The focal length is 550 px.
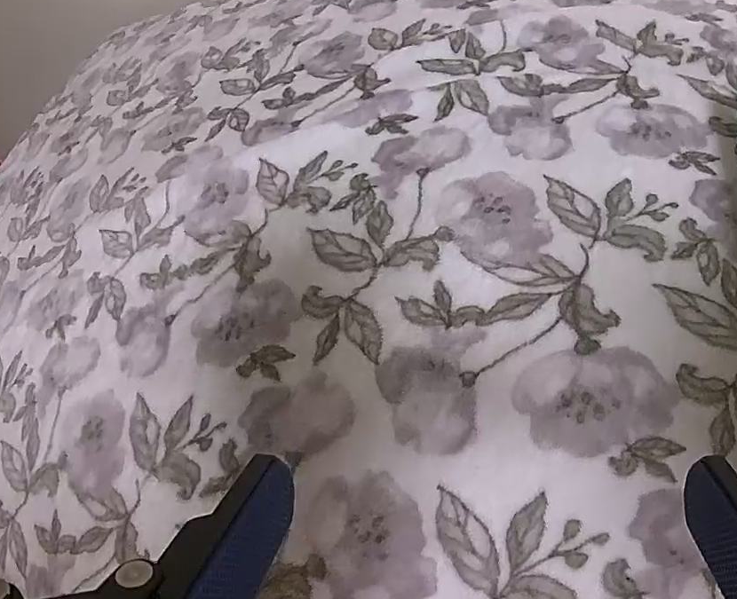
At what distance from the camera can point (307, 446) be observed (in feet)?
0.912

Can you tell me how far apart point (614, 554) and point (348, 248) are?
23.1 cm

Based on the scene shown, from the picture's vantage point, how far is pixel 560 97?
14.15 inches

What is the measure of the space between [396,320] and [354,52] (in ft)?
0.963

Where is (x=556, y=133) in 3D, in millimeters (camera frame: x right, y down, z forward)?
(123, -114, 342)

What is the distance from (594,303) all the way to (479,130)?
159 millimetres

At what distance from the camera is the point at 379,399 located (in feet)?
0.917

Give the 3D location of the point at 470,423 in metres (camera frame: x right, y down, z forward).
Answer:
(0.048, 0.061, 0.257)

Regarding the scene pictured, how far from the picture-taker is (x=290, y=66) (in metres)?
0.489

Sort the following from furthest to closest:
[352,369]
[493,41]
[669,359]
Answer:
[493,41] → [352,369] → [669,359]

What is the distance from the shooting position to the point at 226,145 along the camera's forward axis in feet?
1.471

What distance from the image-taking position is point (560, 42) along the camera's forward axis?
38.7 centimetres

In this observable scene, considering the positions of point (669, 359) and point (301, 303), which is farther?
point (301, 303)

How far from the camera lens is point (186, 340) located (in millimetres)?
343

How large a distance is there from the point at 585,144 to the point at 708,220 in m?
0.098

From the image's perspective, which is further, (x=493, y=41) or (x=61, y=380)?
(x=493, y=41)

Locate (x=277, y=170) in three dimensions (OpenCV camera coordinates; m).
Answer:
(-0.071, -0.096, 0.401)

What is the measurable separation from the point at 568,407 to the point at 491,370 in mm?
44

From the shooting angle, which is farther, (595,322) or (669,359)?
(595,322)

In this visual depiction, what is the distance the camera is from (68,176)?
530 millimetres

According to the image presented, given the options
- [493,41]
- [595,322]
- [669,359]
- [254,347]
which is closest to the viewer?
[669,359]

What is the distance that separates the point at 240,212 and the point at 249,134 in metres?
0.094

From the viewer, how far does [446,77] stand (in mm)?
406
